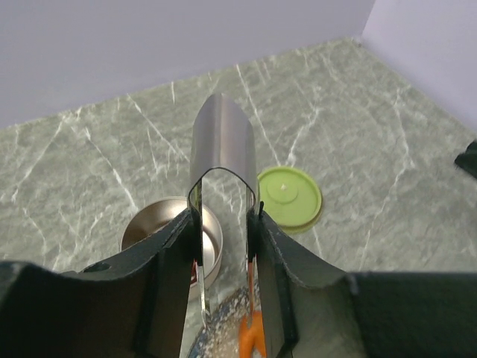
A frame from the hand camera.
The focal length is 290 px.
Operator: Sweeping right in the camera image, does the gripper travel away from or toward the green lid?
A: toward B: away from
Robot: A
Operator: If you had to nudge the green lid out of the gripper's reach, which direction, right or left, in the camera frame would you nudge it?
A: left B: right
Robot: B
